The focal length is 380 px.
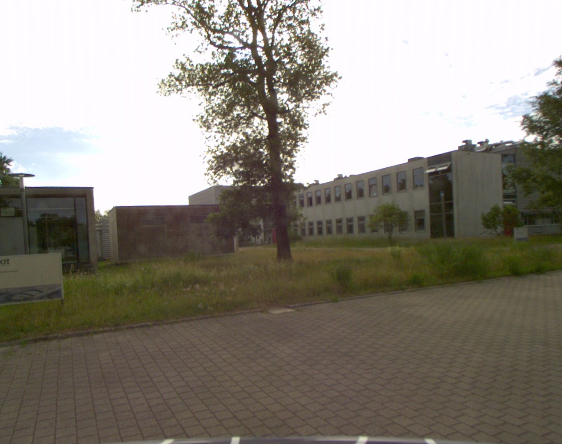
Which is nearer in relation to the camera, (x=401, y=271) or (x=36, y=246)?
(x=401, y=271)

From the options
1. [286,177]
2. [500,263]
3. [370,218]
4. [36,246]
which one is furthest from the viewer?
[370,218]

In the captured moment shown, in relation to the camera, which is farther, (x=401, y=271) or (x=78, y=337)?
(x=401, y=271)

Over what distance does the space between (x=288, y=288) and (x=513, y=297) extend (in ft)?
16.5

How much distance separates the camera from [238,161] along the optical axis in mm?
17775

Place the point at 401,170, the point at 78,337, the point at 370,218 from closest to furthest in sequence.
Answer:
the point at 78,337, the point at 401,170, the point at 370,218

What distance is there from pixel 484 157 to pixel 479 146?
24.2 ft

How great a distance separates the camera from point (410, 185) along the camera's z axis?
38.3 metres

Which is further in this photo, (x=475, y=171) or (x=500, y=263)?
(x=475, y=171)

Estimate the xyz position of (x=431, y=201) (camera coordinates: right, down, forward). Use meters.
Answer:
(13.37, -1.76, 36.45)

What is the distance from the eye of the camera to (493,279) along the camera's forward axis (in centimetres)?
1113

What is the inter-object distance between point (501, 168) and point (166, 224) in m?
30.2

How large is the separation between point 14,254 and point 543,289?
21.4 metres

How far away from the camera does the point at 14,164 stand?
41.3 m

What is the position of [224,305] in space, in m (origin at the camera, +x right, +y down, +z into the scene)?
(-1.24, 1.76, 7.74)

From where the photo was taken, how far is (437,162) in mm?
35949

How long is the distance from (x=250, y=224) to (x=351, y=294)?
10.4 meters

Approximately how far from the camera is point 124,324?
6504 mm

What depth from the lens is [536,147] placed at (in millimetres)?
24023

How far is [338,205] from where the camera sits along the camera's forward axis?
47.4 m

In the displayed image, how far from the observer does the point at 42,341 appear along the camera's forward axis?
5519 mm

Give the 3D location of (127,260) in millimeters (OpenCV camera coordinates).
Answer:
(-10537, 2595, 24444)

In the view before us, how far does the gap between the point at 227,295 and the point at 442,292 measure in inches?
208
